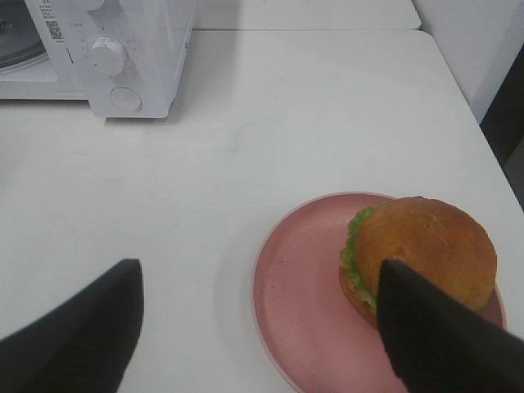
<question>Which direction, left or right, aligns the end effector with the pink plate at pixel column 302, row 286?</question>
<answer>Right.</answer>
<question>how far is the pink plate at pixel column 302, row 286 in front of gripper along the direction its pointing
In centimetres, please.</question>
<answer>21.3 cm.</answer>
